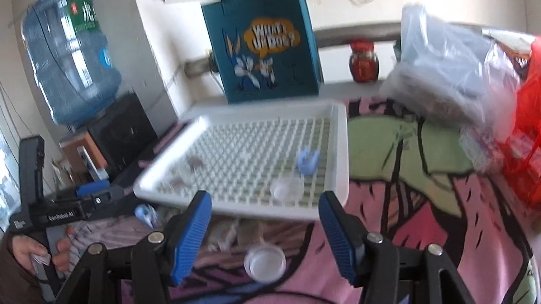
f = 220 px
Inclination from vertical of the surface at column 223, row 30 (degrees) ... 0°
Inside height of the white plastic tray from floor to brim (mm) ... 27 mm
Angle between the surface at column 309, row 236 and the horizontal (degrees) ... 0°
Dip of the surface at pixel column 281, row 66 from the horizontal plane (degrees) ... 82°
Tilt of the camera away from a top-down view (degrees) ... 56°
